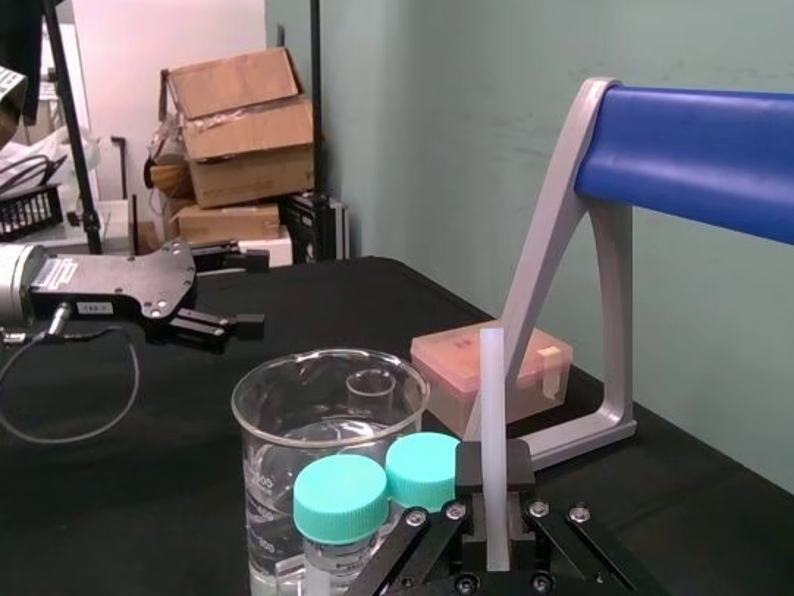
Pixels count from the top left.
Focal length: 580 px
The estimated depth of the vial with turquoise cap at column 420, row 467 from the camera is 22.2 cm.
